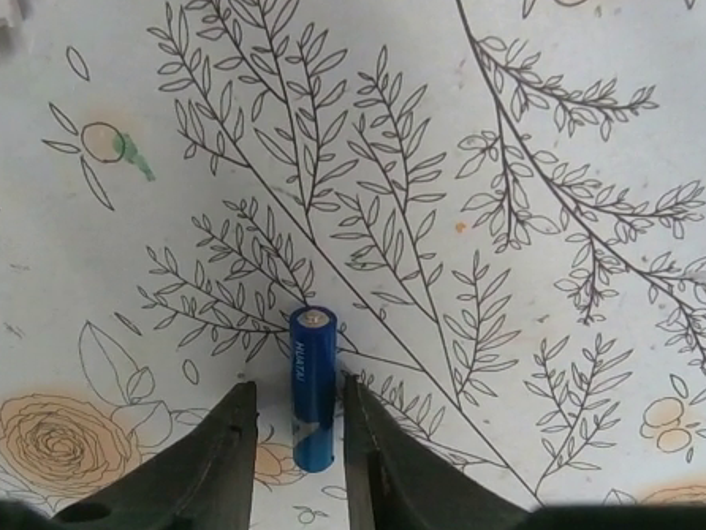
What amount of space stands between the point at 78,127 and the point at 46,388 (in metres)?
0.070

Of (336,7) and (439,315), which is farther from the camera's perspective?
(439,315)

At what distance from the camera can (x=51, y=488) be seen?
166 mm

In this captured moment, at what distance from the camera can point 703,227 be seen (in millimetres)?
128

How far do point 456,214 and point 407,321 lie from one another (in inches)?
1.07

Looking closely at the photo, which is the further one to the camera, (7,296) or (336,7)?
(7,296)

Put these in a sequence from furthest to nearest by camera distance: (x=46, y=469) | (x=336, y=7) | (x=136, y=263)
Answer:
(x=46, y=469) → (x=136, y=263) → (x=336, y=7)

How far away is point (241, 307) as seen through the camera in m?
0.137

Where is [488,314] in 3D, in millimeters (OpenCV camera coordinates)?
(29, 11, 138)

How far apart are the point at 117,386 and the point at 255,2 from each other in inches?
3.71

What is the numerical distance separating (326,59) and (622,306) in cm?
8.1

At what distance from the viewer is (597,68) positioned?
11.3cm

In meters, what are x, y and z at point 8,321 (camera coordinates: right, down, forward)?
(-0.080, 0.013, 0.138)

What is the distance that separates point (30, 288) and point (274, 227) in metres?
0.058

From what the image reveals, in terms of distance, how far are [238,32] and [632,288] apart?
0.309 feet

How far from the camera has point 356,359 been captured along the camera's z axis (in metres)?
0.144

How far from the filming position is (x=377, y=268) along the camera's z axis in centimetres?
13.2

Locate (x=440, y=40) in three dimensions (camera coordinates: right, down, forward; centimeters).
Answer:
(1.5, -3.8, 11.1)

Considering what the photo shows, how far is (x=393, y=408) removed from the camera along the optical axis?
152mm

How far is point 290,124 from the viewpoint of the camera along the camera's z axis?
117 millimetres

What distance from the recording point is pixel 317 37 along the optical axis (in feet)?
0.361

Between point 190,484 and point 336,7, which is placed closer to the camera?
point 190,484

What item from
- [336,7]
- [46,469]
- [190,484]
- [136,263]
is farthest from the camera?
[46,469]
